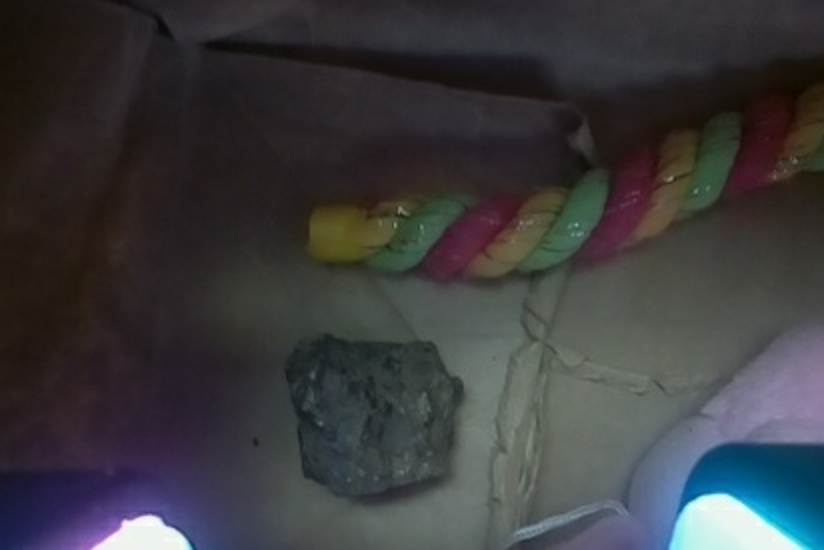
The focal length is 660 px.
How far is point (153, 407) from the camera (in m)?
0.155
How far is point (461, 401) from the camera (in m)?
0.151
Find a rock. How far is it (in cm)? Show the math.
Position in the image: (377, 405)
Endpoints: (299, 416), (455, 416)
Apparent size = 455 - 299 = 156 px
True size ~ 3.2 cm
Depth = focal length * true size / apparent size = 660 * 3.2 / 156 = 13.5 cm
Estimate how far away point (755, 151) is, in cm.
13.1
